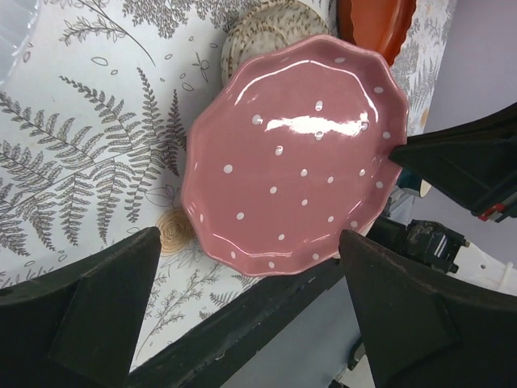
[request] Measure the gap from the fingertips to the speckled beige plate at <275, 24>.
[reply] 7.3 inches
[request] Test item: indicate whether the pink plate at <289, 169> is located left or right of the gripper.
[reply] Right
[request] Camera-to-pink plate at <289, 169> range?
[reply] 9.8 inches
